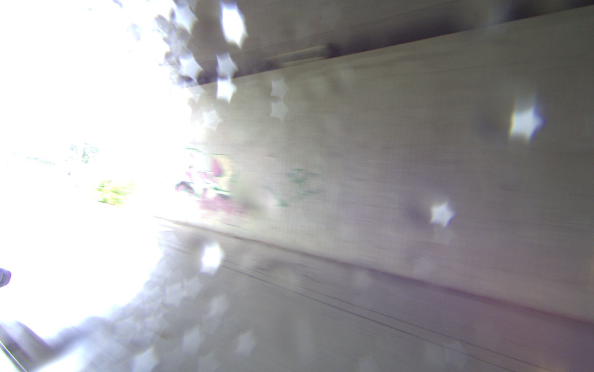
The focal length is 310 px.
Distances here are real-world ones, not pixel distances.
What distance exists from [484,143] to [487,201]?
0.92 metres

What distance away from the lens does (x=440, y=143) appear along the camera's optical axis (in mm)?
5354

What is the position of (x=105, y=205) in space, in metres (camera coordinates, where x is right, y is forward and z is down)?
(-6.79, 10.74, 0.39)

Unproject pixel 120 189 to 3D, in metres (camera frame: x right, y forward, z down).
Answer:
(-7.12, 12.23, -0.18)

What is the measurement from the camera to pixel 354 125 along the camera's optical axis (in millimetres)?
6183

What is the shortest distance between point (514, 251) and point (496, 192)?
2.98 feet

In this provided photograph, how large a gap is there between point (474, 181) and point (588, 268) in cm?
185

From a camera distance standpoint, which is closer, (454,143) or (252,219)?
(454,143)

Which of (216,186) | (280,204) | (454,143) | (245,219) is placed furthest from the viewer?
(216,186)

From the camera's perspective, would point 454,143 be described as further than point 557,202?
Yes

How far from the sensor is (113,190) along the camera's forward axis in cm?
1221

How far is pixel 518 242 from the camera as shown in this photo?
15.5 feet

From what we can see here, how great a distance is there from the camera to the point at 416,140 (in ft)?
18.2

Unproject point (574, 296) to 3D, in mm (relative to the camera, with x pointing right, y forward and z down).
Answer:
(3942, 4367, 1405)

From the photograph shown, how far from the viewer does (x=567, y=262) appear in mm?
4427

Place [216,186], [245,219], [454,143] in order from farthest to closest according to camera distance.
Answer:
[216,186] → [245,219] → [454,143]

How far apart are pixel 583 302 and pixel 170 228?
800 centimetres

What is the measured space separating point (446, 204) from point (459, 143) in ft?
3.36

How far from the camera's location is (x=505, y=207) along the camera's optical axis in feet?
15.9

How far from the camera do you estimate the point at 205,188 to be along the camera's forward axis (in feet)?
27.3

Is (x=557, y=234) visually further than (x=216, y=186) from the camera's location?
No

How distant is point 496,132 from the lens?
4.94m

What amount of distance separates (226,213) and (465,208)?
5.43m
